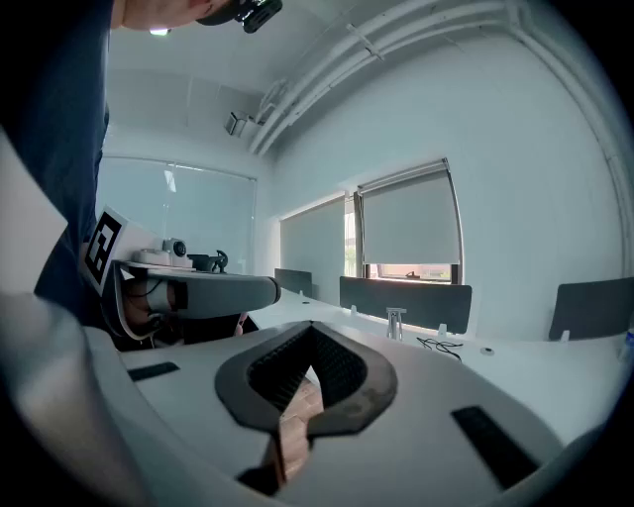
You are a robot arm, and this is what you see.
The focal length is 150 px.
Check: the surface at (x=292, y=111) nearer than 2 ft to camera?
nope

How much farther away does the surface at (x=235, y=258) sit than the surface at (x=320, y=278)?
Looks like 1.2 ft.

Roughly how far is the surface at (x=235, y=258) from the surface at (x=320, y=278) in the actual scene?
That's roughly 4.1 ft.

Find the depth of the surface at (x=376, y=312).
It's roughly 2.8 ft from the lens.

